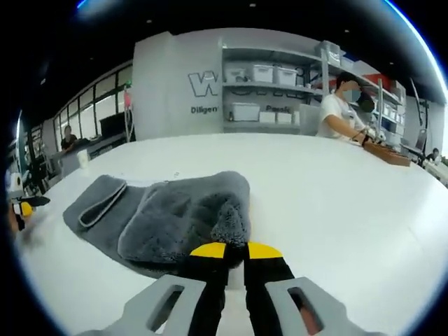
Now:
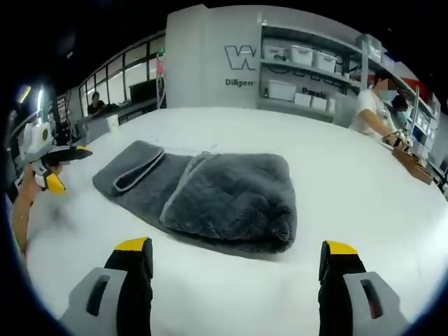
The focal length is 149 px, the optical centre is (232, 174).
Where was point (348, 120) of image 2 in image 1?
[314, 128]
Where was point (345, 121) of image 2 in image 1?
[311, 130]
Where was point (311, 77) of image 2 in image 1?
[273, 94]
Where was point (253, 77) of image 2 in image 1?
[217, 102]
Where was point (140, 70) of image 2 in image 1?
[109, 103]
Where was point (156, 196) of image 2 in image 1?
[117, 229]
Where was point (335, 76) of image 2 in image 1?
[297, 88]
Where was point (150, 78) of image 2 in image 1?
[119, 111]
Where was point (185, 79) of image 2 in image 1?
[151, 110]
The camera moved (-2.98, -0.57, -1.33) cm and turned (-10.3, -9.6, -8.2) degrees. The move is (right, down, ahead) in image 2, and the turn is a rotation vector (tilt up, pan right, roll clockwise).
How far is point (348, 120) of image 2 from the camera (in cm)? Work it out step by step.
In image 1: (314, 128)
Lens distortion: too large to triangulate
Estimated depth ≈ 104.8 cm
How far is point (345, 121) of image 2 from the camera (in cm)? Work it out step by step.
In image 1: (311, 130)
Lens distortion: too large to triangulate
Estimated depth ≈ 107.2 cm
